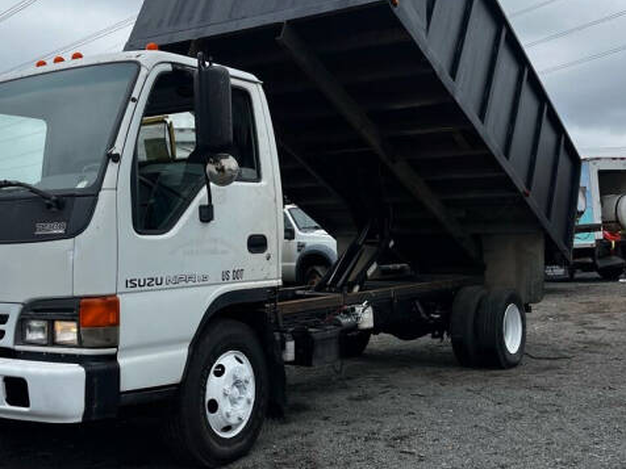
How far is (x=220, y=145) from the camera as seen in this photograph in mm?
4143

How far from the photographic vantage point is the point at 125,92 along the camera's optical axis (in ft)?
13.8

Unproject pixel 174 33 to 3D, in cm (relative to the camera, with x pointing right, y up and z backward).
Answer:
(-108, 157, -618)

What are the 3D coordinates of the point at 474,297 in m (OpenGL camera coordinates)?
(1.55, -0.61, -7.76)

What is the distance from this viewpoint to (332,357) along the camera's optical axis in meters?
5.88

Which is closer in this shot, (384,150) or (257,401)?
(257,401)

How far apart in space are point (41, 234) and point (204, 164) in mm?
1023

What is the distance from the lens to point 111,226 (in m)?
3.95

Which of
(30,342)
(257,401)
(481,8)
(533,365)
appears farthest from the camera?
(533,365)

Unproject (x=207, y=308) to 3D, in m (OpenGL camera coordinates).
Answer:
(-0.60, -0.41, -4.50)

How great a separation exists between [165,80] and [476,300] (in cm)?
437

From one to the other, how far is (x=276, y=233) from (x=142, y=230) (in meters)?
1.20

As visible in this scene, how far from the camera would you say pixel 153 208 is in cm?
428

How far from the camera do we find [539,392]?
22.1ft

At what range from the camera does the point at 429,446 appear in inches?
203

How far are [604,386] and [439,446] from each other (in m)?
2.36

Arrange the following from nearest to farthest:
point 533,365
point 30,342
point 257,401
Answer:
point 30,342, point 257,401, point 533,365

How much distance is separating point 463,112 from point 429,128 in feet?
1.28

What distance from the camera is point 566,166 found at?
8.84 metres

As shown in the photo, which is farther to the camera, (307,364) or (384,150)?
(384,150)

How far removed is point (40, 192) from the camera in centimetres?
391

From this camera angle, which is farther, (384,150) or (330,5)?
(384,150)

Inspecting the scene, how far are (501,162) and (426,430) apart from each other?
2.61 metres
